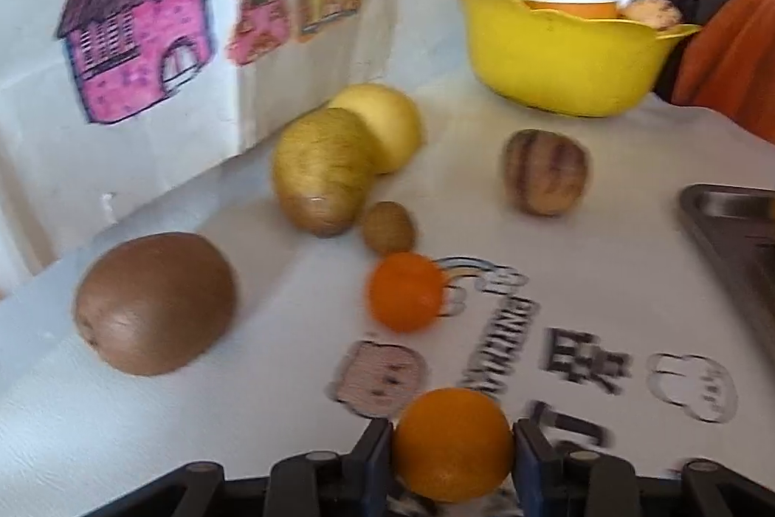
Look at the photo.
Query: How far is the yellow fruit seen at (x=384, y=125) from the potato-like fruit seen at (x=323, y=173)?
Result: Approximately 0.07 m
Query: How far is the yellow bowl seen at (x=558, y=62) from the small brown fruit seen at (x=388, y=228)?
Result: Approximately 0.23 m
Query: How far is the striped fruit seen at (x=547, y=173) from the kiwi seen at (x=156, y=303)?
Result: Approximately 0.20 m
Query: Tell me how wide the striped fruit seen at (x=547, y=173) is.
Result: Approximately 0.05 m
